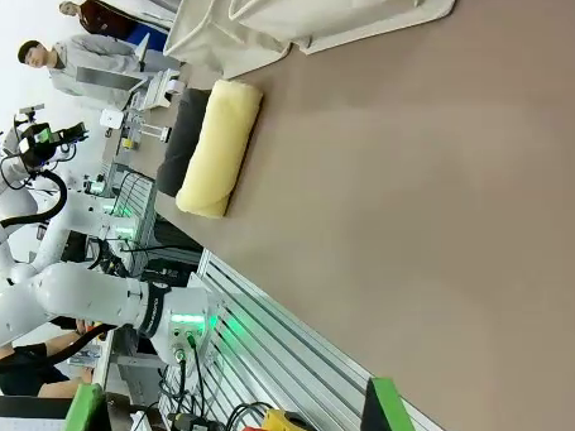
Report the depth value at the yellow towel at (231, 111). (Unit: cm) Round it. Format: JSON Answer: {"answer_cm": 64}
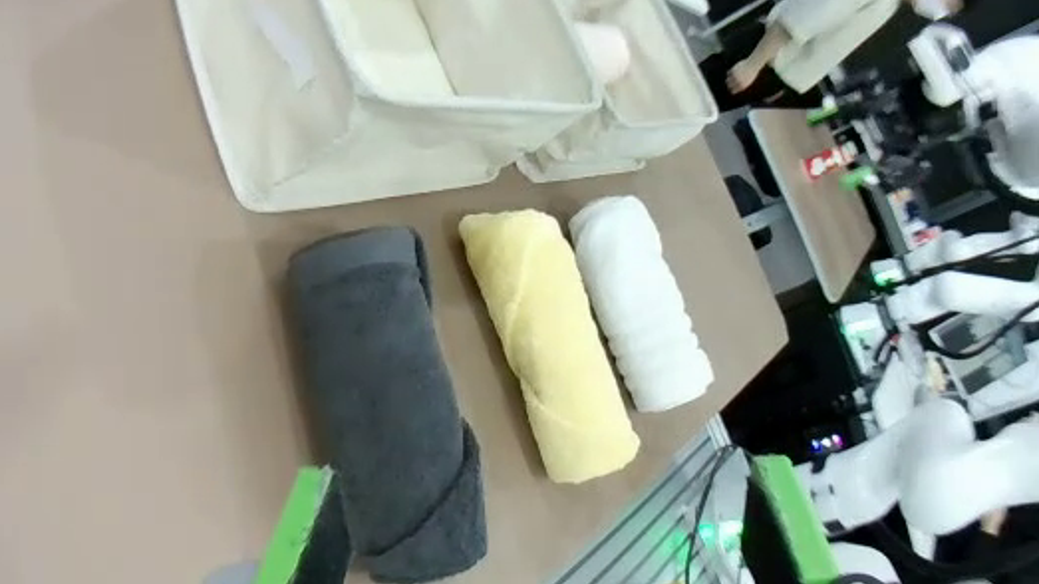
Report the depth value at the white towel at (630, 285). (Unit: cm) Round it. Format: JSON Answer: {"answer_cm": 66}
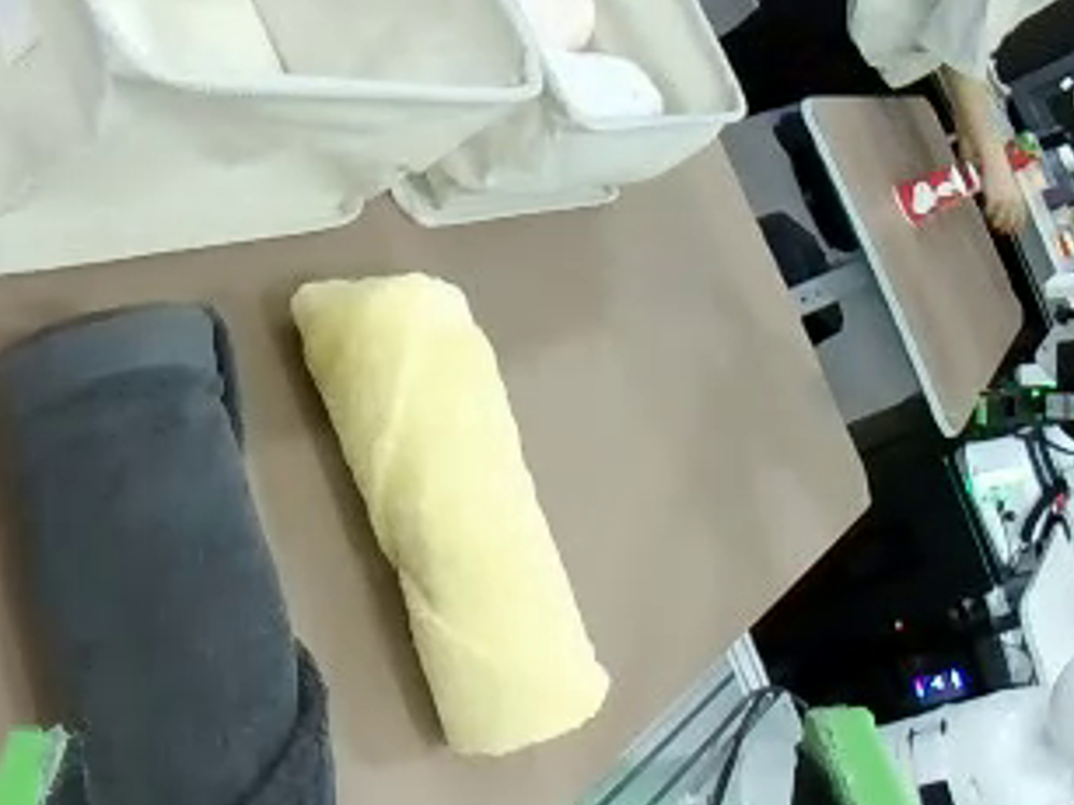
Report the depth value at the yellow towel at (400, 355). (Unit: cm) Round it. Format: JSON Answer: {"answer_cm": 55}
